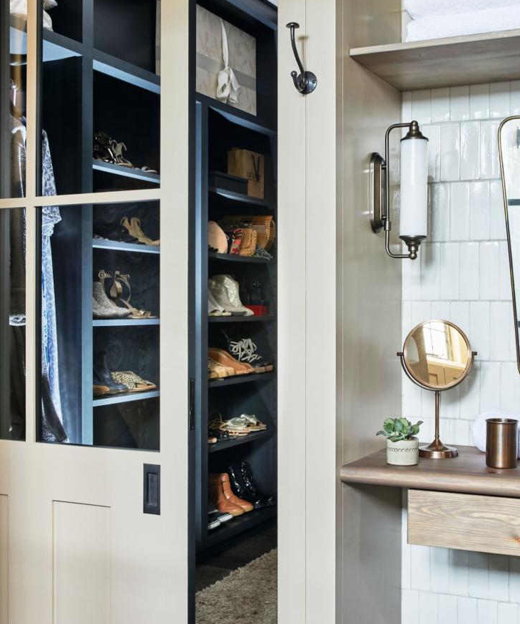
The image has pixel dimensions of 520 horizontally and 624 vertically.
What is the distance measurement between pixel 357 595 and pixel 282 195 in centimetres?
104

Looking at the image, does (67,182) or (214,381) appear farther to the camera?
(214,381)

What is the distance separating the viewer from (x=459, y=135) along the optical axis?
2.36 metres

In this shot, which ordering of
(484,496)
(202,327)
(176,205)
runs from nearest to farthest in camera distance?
(484,496)
(176,205)
(202,327)

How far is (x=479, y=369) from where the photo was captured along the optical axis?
7.65 feet

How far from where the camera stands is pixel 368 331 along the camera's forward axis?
7.24 feet

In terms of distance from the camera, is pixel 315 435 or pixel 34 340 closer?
pixel 315 435

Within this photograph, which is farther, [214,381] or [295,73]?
[214,381]

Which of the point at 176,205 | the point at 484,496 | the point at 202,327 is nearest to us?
the point at 484,496

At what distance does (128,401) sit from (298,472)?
57cm

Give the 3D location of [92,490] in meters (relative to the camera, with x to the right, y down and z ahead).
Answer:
(-0.48, 0.51, 2.35)

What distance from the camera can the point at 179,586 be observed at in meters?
2.22

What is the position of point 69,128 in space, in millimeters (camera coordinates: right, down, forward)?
(-551, -532, 2429)

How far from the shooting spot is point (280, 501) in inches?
80.3

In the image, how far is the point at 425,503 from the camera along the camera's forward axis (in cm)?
195

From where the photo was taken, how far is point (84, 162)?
2.41 meters

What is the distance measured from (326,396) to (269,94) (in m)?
3.67

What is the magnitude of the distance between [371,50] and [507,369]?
0.93 m

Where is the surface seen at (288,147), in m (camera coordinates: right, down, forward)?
(0.07, -0.40, 2.06)

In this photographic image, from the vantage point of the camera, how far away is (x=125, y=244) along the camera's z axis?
234cm

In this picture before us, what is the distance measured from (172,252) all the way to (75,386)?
1.64ft

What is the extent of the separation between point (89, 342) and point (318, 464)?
78cm

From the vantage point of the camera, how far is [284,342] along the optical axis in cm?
206
